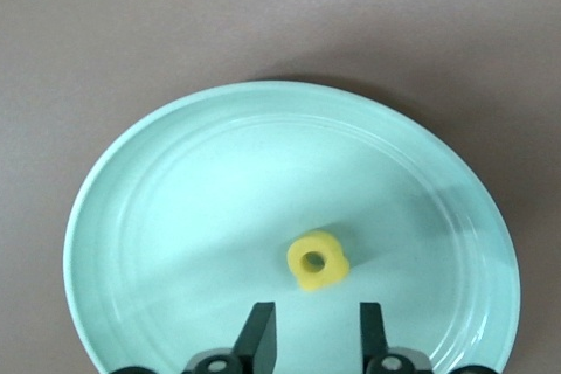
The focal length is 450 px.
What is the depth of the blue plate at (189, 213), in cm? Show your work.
Actual size ≈ 19.0 cm
Opposite edges: (64, 256), (514, 256)
Apparent size = 514 − 64 = 450 px
Distance = focal length × actual size ÷ apparent size = 450 × 19.0 ÷ 450 = 19.0 cm
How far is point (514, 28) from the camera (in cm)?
17.9
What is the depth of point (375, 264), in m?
0.205
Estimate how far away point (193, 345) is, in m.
0.223
